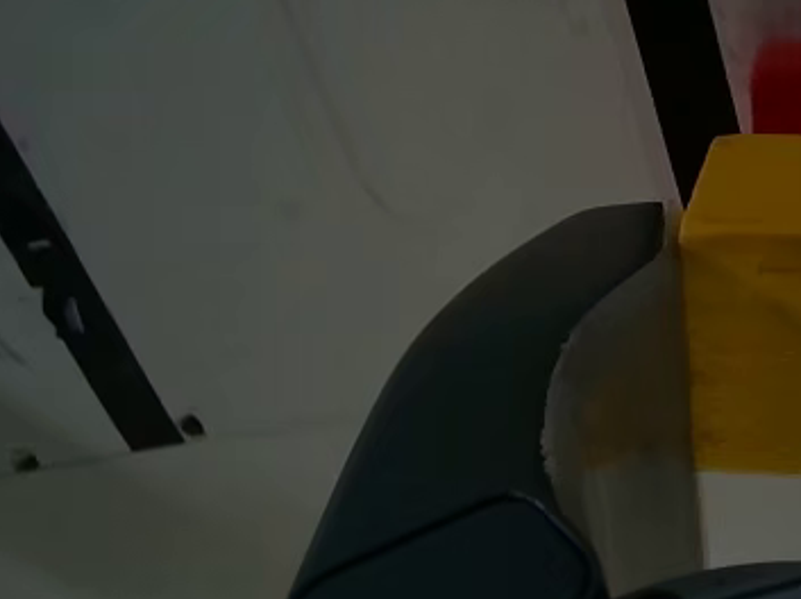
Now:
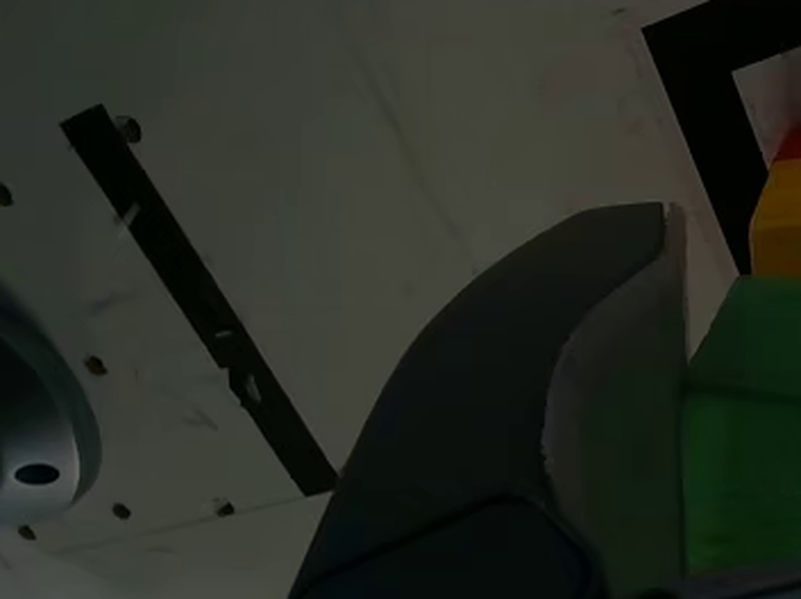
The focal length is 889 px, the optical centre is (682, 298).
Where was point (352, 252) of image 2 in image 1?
[216, 154]
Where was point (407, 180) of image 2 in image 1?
[293, 68]
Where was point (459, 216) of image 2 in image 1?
[355, 118]
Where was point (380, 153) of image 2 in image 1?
[261, 30]
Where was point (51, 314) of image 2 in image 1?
out of view
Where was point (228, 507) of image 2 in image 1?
[30, 460]
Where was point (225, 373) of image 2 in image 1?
[39, 294]
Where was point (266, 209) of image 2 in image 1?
[108, 91]
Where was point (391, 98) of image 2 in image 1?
out of view
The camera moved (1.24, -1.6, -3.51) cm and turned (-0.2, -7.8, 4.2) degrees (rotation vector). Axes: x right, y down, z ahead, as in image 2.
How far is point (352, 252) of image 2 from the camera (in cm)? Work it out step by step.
Same point in image 1: (216, 154)
Lens distortion: small
With the camera's turn undone = (216, 154) rotated by (0.2, 7.8, -4.2) degrees = (352, 188)
Shift in y = 188 - 252 = -64 px
Pixels from centre = 188 - 298 = -110 px
Depth = (focal length * move down - pixels from centre * move ahead) / shift = (889 * (-1.6) - (-110) * (-3.51)) / (-64) = (-1422.4 - 386.1) / (-64) = -1808.5 / (-64) = 28.3 cm
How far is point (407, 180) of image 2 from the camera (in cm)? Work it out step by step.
Same point in image 1: (293, 68)
Lens distortion: small
With the camera's turn undone = (293, 68) rotated by (0.2, 7.8, -4.2) degrees = (415, 99)
Shift in y = 99 - 180 = -81 px
Pixels from centre = 99 - 298 = -199 px
Depth = (focal length * move down - pixels from centre * move ahead) / shift = (889 * (-1.6) - (-199) * (-3.51)) / (-81) = (-1422.4 - 698.49) / (-81) = -2120.89 / (-81) = 26.2 cm
